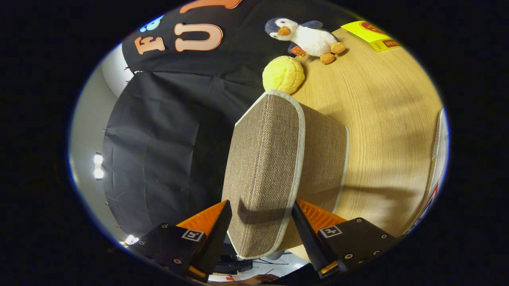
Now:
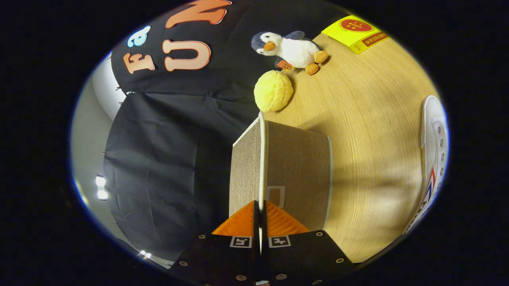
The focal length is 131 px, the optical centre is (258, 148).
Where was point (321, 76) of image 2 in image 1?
[336, 67]
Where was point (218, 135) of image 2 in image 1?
[222, 115]
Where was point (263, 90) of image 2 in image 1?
[273, 73]
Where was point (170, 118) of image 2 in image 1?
[175, 97]
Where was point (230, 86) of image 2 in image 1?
[239, 68]
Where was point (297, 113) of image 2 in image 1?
[306, 100]
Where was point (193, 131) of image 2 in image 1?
[197, 111]
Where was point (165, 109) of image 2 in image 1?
[171, 88]
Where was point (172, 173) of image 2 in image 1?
[170, 152]
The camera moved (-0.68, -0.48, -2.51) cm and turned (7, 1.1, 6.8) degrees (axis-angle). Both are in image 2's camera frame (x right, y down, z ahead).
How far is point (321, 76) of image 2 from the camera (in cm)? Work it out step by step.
Same point in image 1: (336, 67)
Lens distortion: too large to triangulate
Depth by eye ≈ 28.4 cm
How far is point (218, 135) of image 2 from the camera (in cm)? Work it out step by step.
Same point in image 1: (222, 115)
Lens distortion: too large to triangulate
Depth by eye ≈ 94.9 cm
